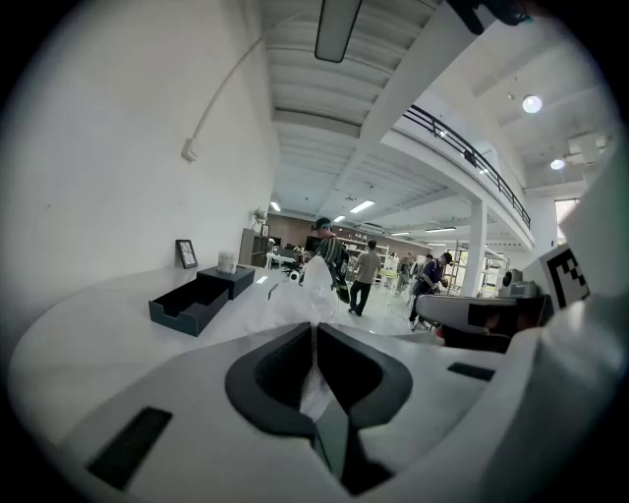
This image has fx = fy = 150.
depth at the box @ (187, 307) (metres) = 0.4
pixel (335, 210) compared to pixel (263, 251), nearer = pixel (263, 251)
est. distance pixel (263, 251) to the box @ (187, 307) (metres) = 1.7
